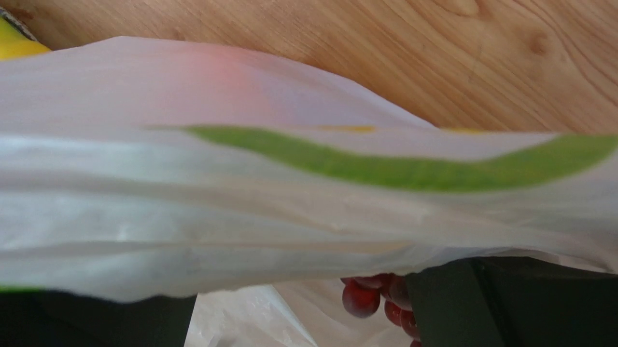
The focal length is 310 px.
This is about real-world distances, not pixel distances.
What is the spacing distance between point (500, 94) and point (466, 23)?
0.04m

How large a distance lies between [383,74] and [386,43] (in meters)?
0.01

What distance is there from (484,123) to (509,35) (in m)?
0.04

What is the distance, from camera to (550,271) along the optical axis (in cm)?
6.6

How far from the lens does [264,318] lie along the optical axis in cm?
22.4

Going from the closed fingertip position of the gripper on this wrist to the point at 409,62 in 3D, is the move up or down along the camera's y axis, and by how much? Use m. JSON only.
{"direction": "up", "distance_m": 0.072}

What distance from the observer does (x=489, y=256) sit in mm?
81

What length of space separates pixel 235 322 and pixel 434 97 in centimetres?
20.2

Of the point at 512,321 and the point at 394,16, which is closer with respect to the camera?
the point at 512,321

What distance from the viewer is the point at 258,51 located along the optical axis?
170 mm

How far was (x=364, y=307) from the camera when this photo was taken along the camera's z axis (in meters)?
0.15

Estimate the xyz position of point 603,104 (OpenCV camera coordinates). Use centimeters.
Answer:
(13.8, -3.2, 14.3)

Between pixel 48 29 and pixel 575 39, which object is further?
pixel 48 29

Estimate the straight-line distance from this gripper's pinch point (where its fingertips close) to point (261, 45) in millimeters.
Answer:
91

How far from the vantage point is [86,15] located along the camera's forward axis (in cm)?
18.5

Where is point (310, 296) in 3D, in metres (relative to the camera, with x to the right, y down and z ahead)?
(0.003, 0.084, 0.210)

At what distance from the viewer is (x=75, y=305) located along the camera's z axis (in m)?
0.06

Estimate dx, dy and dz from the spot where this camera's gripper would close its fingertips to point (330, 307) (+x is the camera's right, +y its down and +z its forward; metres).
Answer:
(0.018, 0.074, 0.060)

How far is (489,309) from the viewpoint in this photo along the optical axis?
7.3 cm

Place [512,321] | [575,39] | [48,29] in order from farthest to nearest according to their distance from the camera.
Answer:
1. [48,29]
2. [575,39]
3. [512,321]

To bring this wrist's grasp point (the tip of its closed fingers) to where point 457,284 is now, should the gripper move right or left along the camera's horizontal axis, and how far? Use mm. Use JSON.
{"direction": "right", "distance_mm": 44}

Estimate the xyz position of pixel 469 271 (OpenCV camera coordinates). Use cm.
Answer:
(4.3, 2.6, 8.2)

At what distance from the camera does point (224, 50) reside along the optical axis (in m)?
0.17

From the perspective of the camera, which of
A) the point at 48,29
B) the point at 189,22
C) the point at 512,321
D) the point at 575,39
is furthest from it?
the point at 48,29

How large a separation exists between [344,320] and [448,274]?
13.8 cm

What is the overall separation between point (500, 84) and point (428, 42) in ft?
0.13

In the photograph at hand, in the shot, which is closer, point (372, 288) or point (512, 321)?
point (512, 321)
